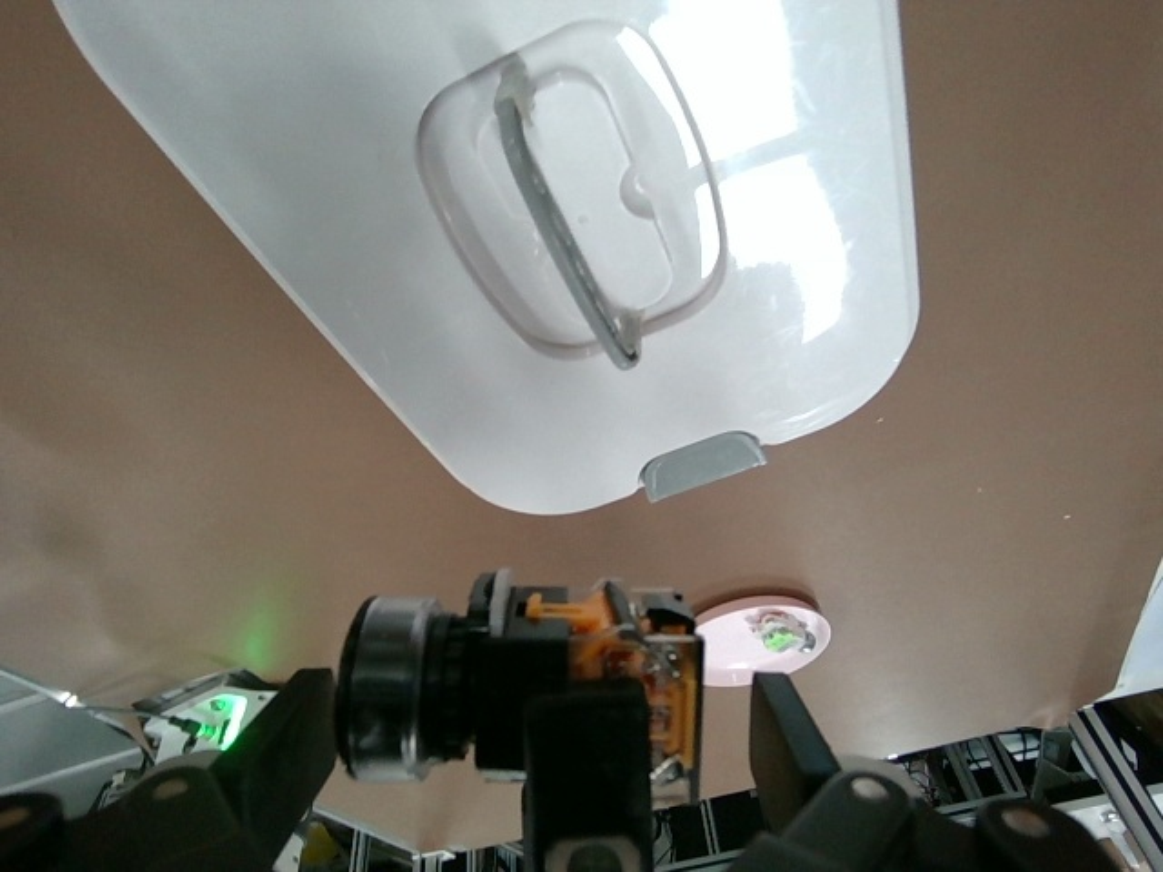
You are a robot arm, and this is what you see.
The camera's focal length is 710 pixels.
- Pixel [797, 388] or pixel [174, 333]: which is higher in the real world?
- pixel [797, 388]
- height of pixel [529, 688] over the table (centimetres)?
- 32.6 cm
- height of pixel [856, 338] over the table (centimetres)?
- 15.0 cm
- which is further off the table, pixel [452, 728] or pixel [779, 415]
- pixel [452, 728]
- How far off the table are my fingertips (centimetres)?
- 31.9 cm
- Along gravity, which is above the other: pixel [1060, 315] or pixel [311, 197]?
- pixel [311, 197]
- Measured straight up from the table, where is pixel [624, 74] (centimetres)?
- 14.6 cm
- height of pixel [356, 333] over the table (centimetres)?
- 14.5 cm
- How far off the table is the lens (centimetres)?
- 38.9 cm
